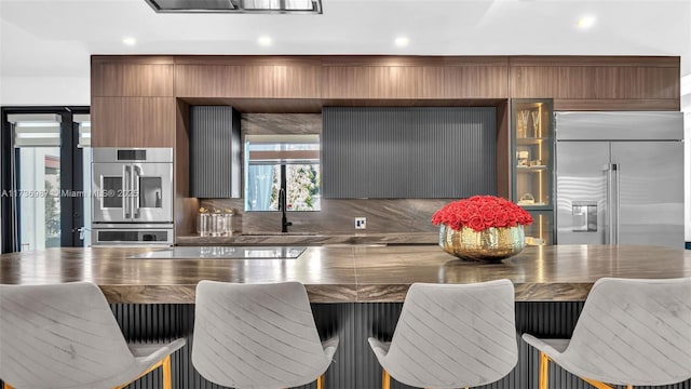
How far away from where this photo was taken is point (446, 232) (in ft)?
6.14

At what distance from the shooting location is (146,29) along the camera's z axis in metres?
3.19

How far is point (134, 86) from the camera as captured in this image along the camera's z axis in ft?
12.2

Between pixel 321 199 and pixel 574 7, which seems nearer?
pixel 574 7

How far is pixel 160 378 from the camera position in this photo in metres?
1.83

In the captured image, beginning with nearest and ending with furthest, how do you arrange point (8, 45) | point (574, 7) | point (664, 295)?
point (664, 295) < point (574, 7) < point (8, 45)

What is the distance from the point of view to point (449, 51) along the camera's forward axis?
142 inches

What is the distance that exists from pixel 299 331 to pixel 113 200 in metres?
3.04

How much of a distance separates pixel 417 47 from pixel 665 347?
2805 millimetres

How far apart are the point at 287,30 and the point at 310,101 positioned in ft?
2.40

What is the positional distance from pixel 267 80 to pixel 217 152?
81cm

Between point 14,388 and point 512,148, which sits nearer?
point 14,388

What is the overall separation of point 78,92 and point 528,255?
4.64m

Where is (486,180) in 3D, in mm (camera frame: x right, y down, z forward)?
(1307, -125, 4043)

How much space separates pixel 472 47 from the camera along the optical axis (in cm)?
351

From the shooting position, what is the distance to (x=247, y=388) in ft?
4.18

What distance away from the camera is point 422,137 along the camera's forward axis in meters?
4.06

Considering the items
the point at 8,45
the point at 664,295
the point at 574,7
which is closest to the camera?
the point at 664,295

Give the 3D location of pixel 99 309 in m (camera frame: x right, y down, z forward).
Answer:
(-0.72, 0.34, 1.28)

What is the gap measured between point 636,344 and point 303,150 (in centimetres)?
345

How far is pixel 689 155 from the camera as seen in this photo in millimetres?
4379

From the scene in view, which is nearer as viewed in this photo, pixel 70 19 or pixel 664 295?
pixel 664 295

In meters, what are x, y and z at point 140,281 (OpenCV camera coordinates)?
(-0.68, 0.29, 1.44)
